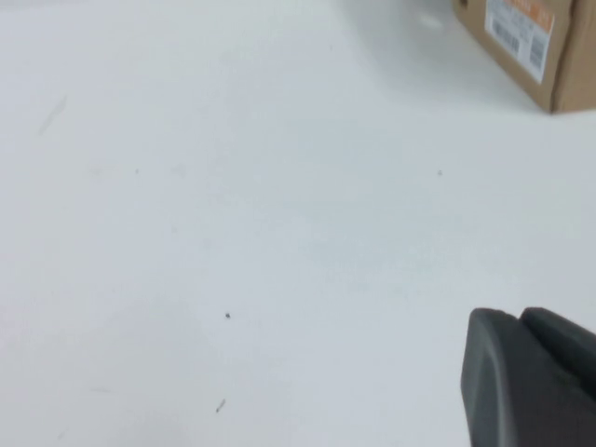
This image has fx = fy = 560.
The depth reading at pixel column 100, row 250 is 0.33 metres.
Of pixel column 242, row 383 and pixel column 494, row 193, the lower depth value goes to pixel column 242, row 383.
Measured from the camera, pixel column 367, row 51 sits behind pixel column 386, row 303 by 0.21 metres.
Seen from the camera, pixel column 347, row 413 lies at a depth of 0.23 metres.
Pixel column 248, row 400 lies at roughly 0.24 metres from the camera.
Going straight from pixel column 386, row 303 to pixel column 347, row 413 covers 0.06 metres.
